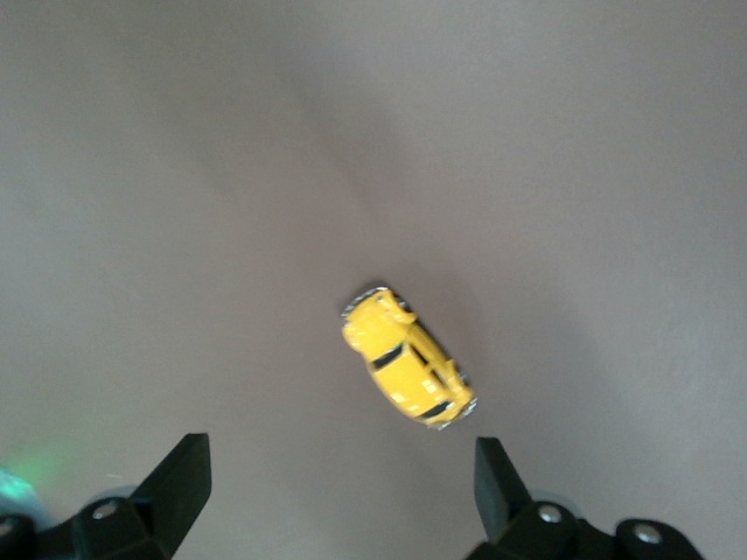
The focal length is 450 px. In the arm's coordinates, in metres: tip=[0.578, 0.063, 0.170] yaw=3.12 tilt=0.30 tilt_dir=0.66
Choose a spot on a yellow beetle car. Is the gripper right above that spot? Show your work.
Yellow beetle car: pixel (411, 368)
Where the gripper would land: (413, 298)
Gap right in the image ≈ 0.005 m
Gap up in the image ≈ -0.037 m
Image right, in the arm's axes = (cos(yaw), sin(yaw)) = (cos(3.12), sin(3.12)) = (-1.000, 0.022)
Image up, in the arm's axes = (-sin(yaw), cos(yaw)) = (-0.022, -1.000)
Move = gap right * image right + gap up * image up = 0.005 * (-1.000, 0.022) + (-0.037) * (-0.022, -1.000) = (-0.004, 0.037) m
Target = tip + move = (0.578, 0.063) + (-0.004, 0.037) = (0.574, 0.100) m
Length of the move = sqrt((-0.004)^2 + 0.037^2) = 0.037 m
Lined up (within 0.02 m)? 0.037 >= 0.02, so no
